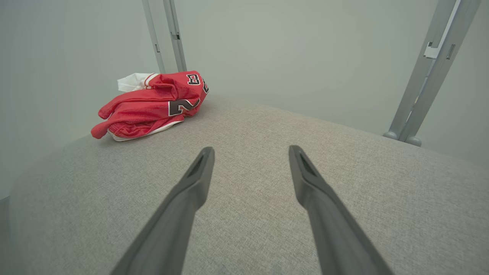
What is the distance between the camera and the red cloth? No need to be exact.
It's roughly 0.35 meters from the lens.
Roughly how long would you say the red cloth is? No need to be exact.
Somewhere around 0.22 meters.
